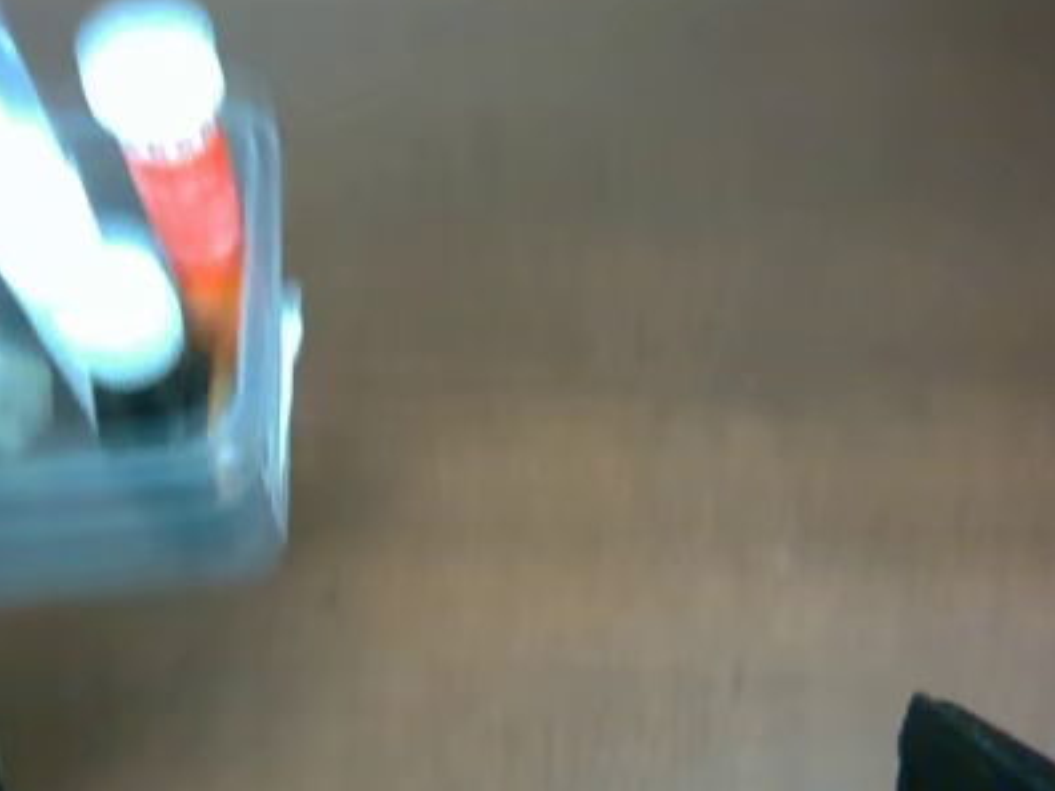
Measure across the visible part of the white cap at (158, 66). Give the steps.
Physical size ≈ 3.4 cm
Opposite edges: (82, 84), (214, 53)
Size in the image = √((214 − 82)² + (84 − 53)²) = 136 px
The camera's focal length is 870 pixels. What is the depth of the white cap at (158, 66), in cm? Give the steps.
Depth = focal length × physical size / size in the image = 870 × 3.4 / 136 = 21.8 cm
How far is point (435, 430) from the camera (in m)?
0.326
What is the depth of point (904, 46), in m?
0.433
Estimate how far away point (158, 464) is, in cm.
21.7
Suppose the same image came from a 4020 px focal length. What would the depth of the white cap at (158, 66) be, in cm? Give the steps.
Depth = focal length × physical size / size in the image = 4020 × 3.4 / 136 = 100.5 cm
